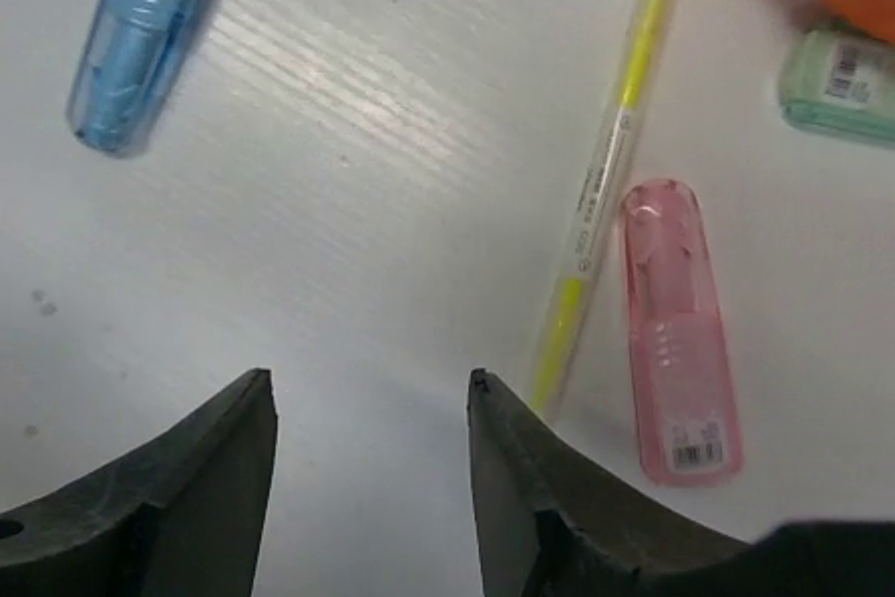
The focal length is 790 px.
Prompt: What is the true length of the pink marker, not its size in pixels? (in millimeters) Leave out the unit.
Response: 85

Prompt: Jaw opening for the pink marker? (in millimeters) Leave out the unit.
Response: 25

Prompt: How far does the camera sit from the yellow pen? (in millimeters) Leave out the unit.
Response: 222

